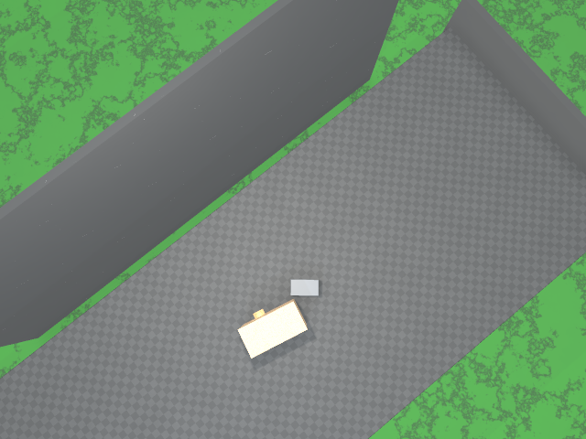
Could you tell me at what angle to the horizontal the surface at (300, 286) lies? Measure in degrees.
about 0 deg
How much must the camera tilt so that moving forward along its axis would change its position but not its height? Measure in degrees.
about 83 deg
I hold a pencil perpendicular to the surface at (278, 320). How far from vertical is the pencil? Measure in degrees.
about 0 deg
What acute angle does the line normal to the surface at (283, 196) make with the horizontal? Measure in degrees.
about 90 deg
